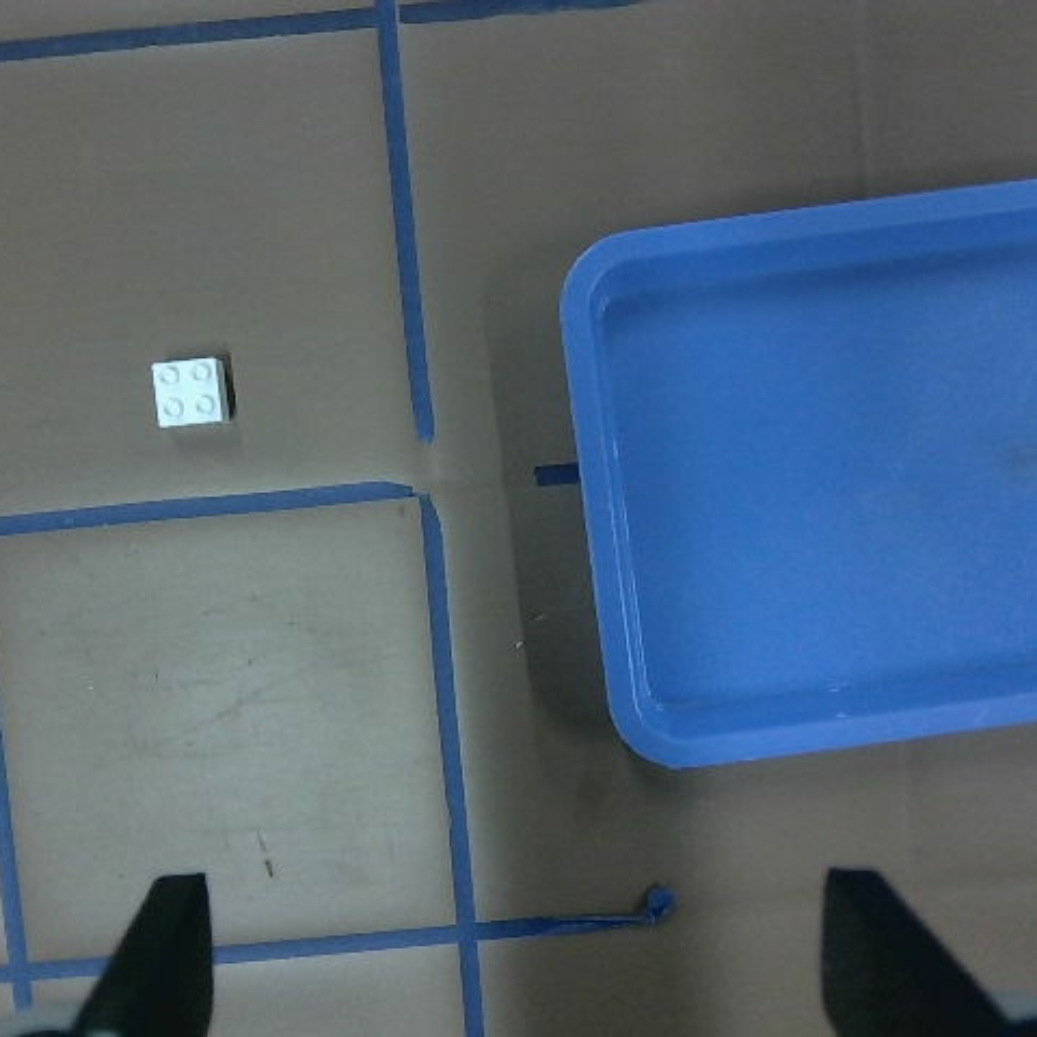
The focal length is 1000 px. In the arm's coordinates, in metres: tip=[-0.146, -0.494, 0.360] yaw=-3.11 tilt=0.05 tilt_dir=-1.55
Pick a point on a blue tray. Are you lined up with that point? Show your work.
Blue tray: pixel (854, 411)
Where the gripper would land: (468, 596)
Offset right in the picture: about 0.200 m
Offset up in the picture: about 0.095 m
Picture right, in the arm's axes = (cos(yaw), sin(yaw)) = (cos(-3.11), sin(-3.11)) = (-1.000, -0.032)
Picture up, in the arm's axes = (-sin(yaw), cos(yaw)) = (0.032, -1.000)
Move = offset right * picture right + offset up * picture up = 0.200 * (-1.000, -0.032) + 0.095 * (0.032, -1.000) = (-0.197, -0.101) m
New position = tip + move = (-0.146, -0.494) + (-0.197, -0.101) = (-0.343, -0.595) m
Length of the move = sqrt((-0.197)^2 + (-0.101)^2) = 0.221 m
Lined up (within 0.02 m)? 0.221 >= 0.02, so no
